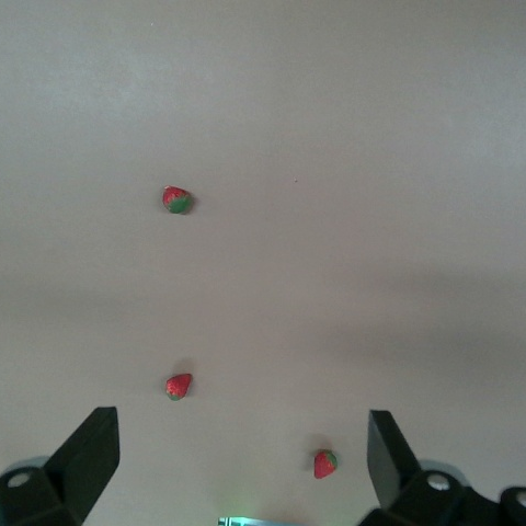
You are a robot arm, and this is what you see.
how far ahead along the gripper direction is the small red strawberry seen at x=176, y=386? It's 400 millimetres.
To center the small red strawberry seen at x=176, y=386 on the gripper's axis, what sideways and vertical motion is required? You'd move 120 millimetres left and 153 millimetres down.
